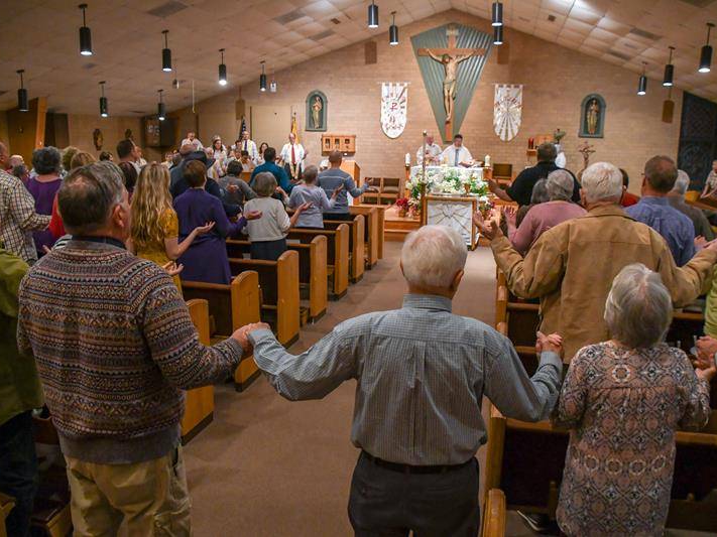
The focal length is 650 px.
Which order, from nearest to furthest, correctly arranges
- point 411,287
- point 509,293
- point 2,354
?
point 411,287
point 2,354
point 509,293

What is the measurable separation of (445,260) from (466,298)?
5355mm

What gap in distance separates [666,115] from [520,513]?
13.5 m

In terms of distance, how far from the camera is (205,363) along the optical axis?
1787mm

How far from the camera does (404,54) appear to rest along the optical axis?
50.0 ft

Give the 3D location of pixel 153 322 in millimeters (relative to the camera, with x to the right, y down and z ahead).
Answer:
(-540, 144, 1726)

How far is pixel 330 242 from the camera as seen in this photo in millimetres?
6855

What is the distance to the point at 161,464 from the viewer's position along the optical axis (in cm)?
191

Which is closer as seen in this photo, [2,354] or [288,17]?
[2,354]

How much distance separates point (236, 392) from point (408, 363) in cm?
298

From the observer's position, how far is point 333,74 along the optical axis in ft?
51.3

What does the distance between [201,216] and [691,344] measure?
3.06 m

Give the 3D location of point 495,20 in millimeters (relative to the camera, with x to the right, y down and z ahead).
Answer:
(2027, -3666, 9564)

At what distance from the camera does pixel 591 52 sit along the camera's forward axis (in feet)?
46.0

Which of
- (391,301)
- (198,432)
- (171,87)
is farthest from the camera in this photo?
(171,87)

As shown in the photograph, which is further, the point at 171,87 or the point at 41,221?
the point at 171,87

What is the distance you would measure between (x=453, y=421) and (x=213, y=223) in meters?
2.78

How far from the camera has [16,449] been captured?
231 cm

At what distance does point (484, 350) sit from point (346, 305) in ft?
16.3

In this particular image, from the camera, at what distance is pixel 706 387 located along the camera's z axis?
1.78m

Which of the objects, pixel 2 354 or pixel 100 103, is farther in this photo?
pixel 100 103

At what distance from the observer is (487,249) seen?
983 centimetres

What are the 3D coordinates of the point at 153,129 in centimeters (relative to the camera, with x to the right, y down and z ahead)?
(-504, -343, 1610)
